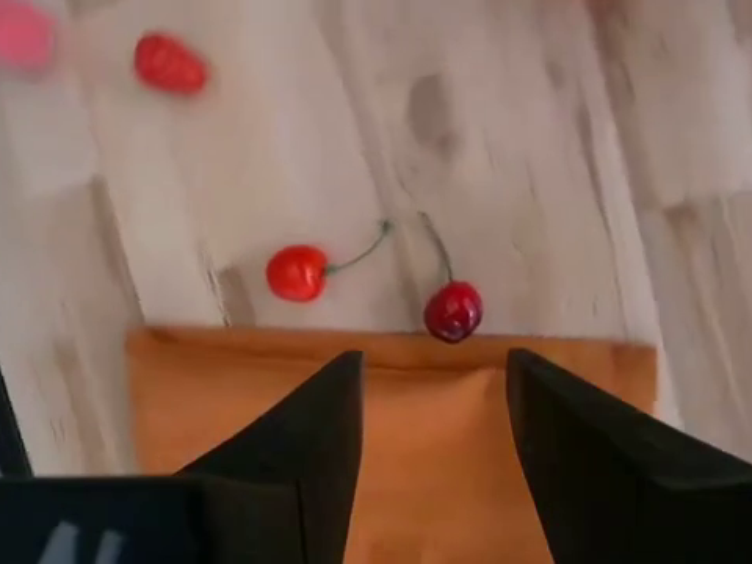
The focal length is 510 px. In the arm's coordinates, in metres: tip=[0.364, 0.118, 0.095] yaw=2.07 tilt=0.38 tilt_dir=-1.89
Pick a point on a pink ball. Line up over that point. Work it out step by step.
Pink ball: pixel (5, 25)
Going straight down, the gripper lands at: (482, 311)
Offset right in the picture ≈ -0.201 m
Offset up in the picture ≈ 0.118 m
Picture right, in the arm's axes = (cos(yaw), sin(yaw)) = (cos(2.07), sin(2.07)) = (-0.479, 0.878)
Picture up, in the arm's axes = (-sin(yaw), cos(yaw)) = (-0.878, -0.479)
Move = offset right * picture right + offset up * picture up = -0.201 * (-0.479, 0.878) + 0.118 * (-0.878, -0.479) = (-0.007, -0.233) m
New position = tip + move = (0.364, 0.118) + (-0.007, -0.233) = (0.357, -0.115) m
Length of the move = sqrt((-0.007)^2 + (-0.233)^2) = 0.233 m
Lined up before moving (within 0.02 m)? 0.233 >= 0.02, so no
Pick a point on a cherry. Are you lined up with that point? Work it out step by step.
Cherry: pixel (298, 268)
Going straight down, the gripper lands at: (482, 311)
Offset right in the picture ≈ -0.072 m
Offset up in the picture ≈ 0.016 m
Picture right, in the arm's axes = (cos(yaw), sin(yaw)) = (cos(2.07), sin(2.07)) = (-0.479, 0.878)
Picture up, in the arm's axes = (-sin(yaw), cos(yaw)) = (-0.878, -0.479)
Move = offset right * picture right + offset up * picture up = -0.072 * (-0.479, 0.878) + 0.016 * (-0.878, -0.479) = (0.020, -0.071) m
New position = tip + move = (0.364, 0.118) + (0.020, -0.071) = (0.384, 0.047) m
Length of the move = sqrt(0.020^2 + (-0.071)^2) = 0.074 m
Lined up (within 0.02 m)? 0.074 >= 0.02, so no
